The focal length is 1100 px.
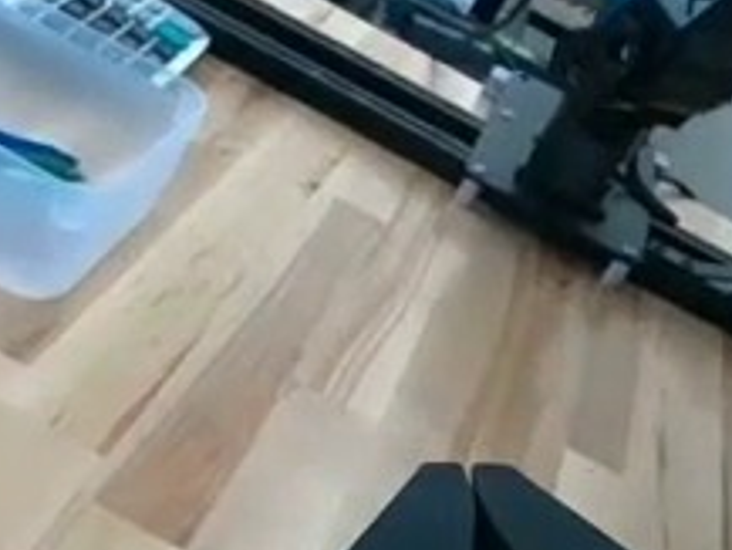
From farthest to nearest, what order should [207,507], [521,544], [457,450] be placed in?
[457,450]
[207,507]
[521,544]

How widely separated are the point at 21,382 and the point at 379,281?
0.706ft

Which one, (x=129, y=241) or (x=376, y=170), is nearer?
(x=129, y=241)

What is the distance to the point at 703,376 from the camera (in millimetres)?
642

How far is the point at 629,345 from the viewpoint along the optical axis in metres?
0.63

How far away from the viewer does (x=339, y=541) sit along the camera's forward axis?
1.373 ft

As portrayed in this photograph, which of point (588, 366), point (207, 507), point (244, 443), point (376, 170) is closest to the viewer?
point (207, 507)

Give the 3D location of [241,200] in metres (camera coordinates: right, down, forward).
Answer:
(-0.066, -0.039, 0.583)

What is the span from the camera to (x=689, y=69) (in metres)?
0.64

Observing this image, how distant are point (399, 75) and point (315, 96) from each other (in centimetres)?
8.3

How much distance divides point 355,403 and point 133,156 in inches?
7.10

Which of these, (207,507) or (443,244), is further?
(443,244)

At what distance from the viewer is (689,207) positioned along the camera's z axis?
800 millimetres

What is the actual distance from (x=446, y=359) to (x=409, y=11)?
224.9cm

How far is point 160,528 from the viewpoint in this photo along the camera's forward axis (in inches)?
15.25

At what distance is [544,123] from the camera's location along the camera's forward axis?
2.530ft

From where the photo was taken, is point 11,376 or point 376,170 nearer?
point 11,376

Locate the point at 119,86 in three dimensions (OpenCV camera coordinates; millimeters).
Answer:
(-124, -95, 559)

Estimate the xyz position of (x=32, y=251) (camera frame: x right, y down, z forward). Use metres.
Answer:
(-0.134, -0.009, 0.443)

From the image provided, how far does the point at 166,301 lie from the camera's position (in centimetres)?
49.2

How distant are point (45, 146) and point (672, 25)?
0.35 metres

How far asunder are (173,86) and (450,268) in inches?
7.28

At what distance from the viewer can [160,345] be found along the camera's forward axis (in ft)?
1.52
